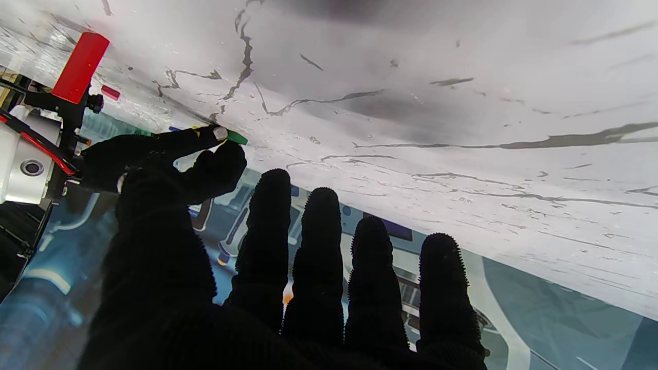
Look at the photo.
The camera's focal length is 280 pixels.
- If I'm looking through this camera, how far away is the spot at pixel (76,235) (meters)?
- 1.02 m or so.
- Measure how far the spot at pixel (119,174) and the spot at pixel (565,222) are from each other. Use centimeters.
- Estimated: 34 cm.
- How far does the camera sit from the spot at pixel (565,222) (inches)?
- Maybe 6 in.
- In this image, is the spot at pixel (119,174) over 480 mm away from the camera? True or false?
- False
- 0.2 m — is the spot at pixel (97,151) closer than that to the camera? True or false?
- False
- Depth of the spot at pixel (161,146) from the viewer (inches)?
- Roughly 10 in from the viewpoint.
